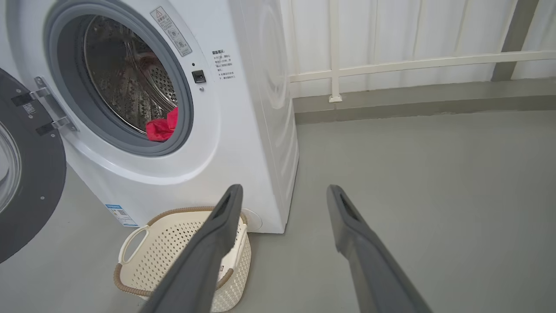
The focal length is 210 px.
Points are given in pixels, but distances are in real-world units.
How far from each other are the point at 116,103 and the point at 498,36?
1.762 m

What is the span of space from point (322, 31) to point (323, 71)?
0.211 meters

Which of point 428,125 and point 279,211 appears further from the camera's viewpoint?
point 428,125

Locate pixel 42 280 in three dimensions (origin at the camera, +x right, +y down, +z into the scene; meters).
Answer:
(-0.809, 0.366, 0.685)

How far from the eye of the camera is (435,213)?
2.095 feet

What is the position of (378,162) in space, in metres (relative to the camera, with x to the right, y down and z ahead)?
(0.424, -0.050, 0.887)

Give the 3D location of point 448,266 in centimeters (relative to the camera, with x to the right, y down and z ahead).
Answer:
(42.2, 22.9, 51.1)

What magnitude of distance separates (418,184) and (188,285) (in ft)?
2.835

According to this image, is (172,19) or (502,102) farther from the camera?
(502,102)

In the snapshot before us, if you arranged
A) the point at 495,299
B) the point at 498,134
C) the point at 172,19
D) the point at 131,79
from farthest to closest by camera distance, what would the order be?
the point at 498,134
the point at 131,79
the point at 495,299
the point at 172,19

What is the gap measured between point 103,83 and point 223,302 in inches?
27.11

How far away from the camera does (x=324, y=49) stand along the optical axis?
123.5cm

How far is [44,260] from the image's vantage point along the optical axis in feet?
2.488

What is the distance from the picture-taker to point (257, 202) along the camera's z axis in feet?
1.879

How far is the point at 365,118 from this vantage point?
1214 mm

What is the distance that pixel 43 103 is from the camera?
49.0 cm

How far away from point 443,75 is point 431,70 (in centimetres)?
8.1

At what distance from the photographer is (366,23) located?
1.120 meters

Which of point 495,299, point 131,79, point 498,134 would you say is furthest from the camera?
point 498,134

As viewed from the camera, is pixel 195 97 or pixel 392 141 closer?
pixel 195 97

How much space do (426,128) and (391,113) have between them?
20.6 centimetres

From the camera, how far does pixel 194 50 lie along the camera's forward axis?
1.248 feet

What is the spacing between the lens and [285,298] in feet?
1.722
